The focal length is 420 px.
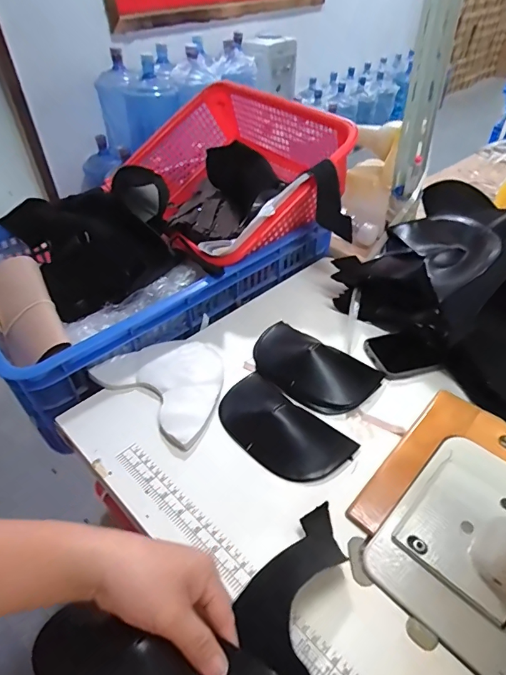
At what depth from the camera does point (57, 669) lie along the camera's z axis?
0.289 m

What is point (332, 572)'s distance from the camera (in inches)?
14.49

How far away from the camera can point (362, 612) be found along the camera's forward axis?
0.350 m

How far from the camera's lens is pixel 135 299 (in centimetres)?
60.7

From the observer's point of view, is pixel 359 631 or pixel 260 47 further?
pixel 260 47

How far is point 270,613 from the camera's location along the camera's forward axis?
32.5 cm

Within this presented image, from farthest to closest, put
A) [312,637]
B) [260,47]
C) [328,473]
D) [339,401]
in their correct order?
[260,47] > [339,401] > [328,473] > [312,637]

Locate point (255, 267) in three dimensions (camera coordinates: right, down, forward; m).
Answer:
(0.004, -0.111, 0.669)

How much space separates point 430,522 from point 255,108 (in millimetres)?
890

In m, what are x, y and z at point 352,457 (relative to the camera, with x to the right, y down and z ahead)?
(0.107, 0.129, 0.458)

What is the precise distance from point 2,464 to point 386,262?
1.703 metres

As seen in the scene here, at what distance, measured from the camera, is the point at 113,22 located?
2023 millimetres

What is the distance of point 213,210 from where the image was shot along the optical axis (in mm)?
756

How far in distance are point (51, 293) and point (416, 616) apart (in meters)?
0.626

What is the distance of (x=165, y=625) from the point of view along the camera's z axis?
0.278 metres

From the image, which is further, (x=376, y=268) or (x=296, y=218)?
(x=296, y=218)

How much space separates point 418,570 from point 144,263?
1.675ft

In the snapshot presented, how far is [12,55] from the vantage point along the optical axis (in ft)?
6.453

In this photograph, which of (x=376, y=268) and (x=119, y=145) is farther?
(x=119, y=145)

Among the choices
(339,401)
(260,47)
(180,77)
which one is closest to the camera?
(339,401)

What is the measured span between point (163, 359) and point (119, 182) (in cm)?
29.6

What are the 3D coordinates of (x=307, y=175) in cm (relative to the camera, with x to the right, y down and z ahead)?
(8.1, -24.0, 62.8)
